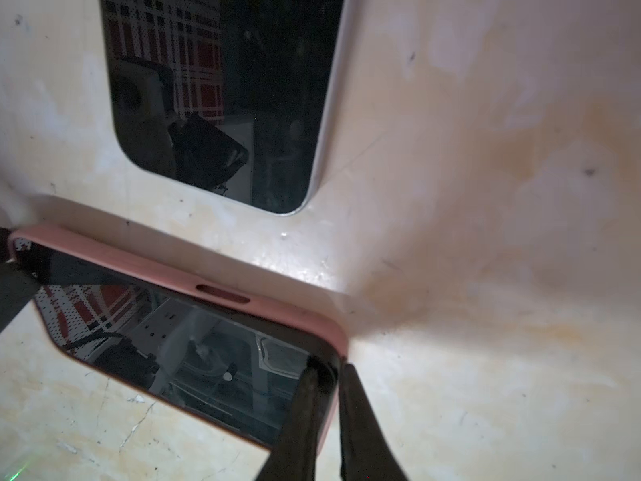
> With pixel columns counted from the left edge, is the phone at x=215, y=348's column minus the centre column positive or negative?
Negative.
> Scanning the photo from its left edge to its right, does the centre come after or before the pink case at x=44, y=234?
After.
